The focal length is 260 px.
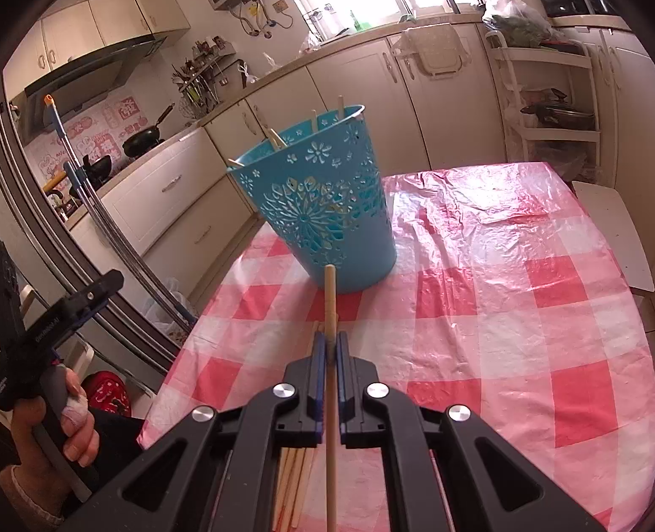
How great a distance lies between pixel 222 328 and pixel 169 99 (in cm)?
216.6

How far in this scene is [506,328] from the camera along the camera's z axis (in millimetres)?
162

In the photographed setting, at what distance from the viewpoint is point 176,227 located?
1.130 m

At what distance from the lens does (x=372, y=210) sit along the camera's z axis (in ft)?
0.701

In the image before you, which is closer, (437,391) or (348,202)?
(437,391)

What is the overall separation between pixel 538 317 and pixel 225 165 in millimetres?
1601

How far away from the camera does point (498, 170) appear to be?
0.313 metres

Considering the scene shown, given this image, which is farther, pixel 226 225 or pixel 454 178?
pixel 226 225

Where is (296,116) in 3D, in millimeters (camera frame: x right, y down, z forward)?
(-151, -711, 1083)

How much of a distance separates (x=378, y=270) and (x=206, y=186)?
1335mm

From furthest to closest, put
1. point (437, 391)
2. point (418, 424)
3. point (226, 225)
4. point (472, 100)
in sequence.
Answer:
point (226, 225)
point (472, 100)
point (437, 391)
point (418, 424)

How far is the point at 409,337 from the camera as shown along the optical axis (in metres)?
0.198

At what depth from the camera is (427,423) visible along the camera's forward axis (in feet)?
0.219

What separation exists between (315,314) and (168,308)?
56.0cm

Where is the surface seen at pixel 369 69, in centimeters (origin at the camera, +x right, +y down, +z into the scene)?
(16.6, -80.4, 82.7)

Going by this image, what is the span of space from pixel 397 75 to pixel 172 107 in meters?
1.241

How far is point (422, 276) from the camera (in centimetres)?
24.0

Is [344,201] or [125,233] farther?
[125,233]

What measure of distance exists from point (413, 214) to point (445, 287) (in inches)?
5.27

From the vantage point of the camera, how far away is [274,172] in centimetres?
17.2

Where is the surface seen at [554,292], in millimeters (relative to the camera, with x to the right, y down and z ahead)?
(192, 20, 157)

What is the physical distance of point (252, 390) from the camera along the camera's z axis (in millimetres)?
217

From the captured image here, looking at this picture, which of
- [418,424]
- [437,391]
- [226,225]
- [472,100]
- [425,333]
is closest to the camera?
[418,424]
